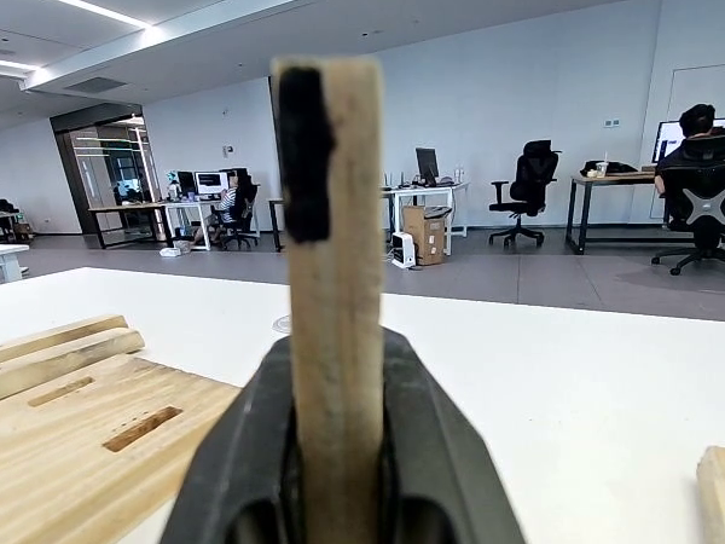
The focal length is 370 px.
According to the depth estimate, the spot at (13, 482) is 6.2 inches from the camera.
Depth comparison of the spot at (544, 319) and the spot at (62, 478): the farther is the spot at (544, 319).
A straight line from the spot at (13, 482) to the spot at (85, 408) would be 2.4 inches long.
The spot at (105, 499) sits 5.9 inches from the camera.
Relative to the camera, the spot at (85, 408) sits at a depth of 8.6 inches.
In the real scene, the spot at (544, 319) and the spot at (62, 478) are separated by 16.0 inches, point to point.
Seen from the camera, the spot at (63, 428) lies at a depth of 7.8 inches.
